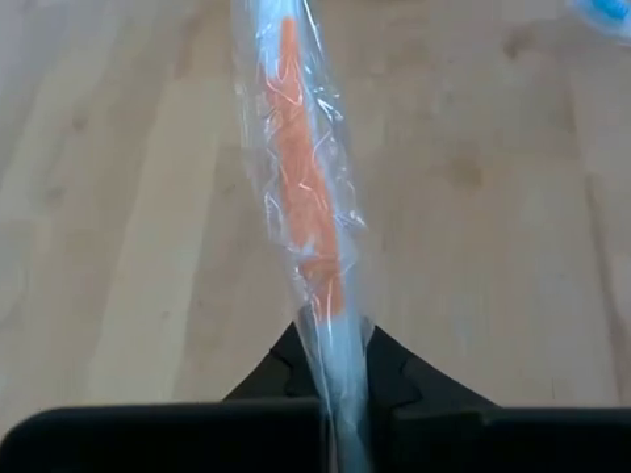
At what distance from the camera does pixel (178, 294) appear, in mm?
212 millimetres.
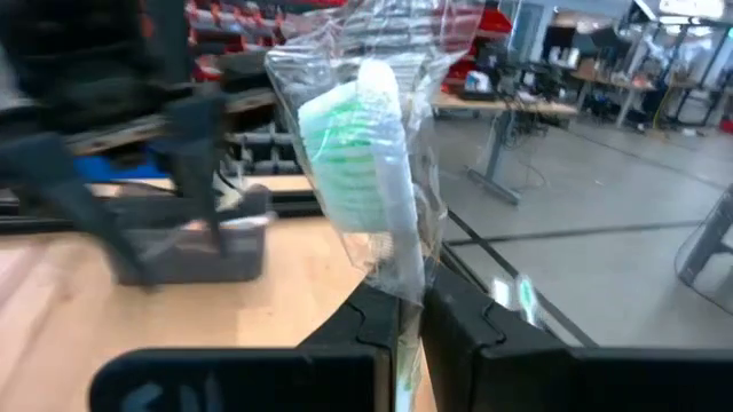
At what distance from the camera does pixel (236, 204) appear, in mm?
541 millimetres.
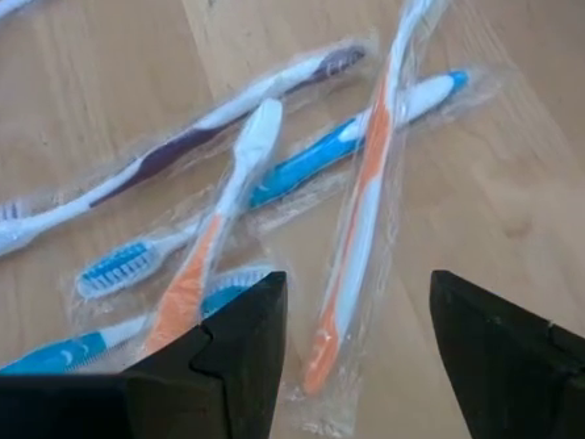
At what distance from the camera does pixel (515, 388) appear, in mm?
66 millimetres.
